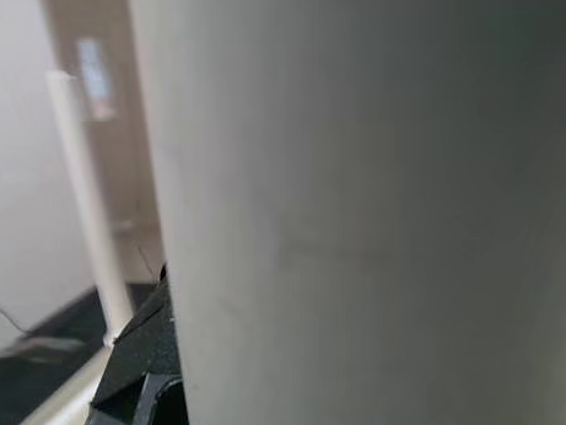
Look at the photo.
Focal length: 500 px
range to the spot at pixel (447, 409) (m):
0.056
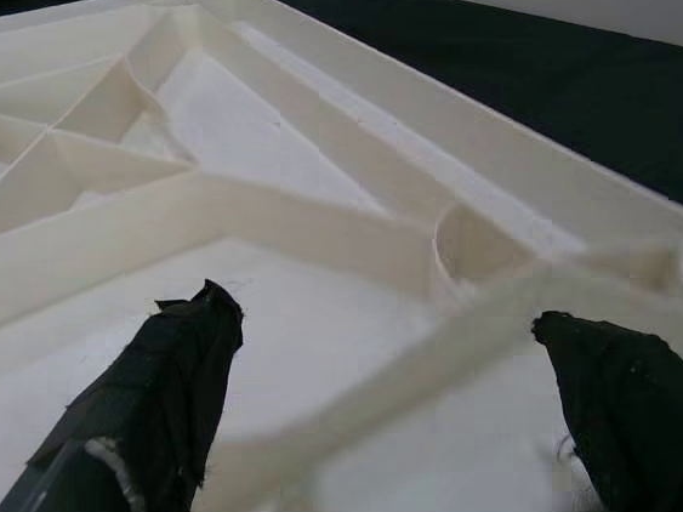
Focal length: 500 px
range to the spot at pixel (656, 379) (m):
0.068
